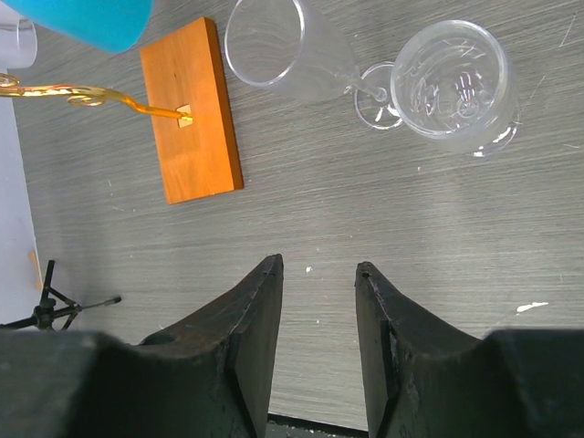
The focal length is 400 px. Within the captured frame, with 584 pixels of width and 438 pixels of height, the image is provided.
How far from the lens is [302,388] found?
0.487 meters

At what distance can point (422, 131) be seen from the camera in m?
0.205

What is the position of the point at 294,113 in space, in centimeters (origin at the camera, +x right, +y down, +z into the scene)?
(0.3, -12.0, 45.2)

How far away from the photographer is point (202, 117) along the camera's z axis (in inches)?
19.68

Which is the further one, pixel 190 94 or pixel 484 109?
pixel 190 94

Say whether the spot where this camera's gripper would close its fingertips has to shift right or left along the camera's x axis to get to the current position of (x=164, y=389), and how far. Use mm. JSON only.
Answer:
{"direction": "left", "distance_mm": 25}

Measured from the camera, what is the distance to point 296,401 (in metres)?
0.494

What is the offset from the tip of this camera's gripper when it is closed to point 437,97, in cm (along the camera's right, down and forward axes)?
(7.1, -8.5, 6.2)

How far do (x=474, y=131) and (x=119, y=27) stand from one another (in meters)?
0.262

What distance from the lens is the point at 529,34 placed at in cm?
32.1

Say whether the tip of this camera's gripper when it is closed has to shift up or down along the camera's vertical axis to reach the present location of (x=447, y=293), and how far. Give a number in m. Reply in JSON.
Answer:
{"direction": "down", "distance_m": 0.057}

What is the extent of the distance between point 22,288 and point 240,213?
59.2 cm

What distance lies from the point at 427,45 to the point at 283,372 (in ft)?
1.380

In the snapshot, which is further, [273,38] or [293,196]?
[293,196]

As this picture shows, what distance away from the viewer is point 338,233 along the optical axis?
43.8cm

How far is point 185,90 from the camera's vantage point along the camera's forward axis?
510 mm

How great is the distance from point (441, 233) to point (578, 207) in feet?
0.389

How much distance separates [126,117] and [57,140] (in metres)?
0.186

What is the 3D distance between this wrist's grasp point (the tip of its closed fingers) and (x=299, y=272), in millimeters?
325

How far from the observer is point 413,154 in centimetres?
38.5

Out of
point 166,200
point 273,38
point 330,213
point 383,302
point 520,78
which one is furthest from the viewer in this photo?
point 166,200

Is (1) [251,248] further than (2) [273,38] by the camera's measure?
Yes

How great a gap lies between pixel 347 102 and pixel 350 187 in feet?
0.297

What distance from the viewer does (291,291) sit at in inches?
18.91

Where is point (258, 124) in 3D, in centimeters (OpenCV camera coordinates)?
(-3.9, -11.4, 48.0)

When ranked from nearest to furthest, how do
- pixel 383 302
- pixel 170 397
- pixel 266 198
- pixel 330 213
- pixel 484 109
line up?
pixel 170 397, pixel 383 302, pixel 484 109, pixel 330 213, pixel 266 198

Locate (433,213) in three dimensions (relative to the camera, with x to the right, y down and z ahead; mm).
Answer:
(141, -6, 380)
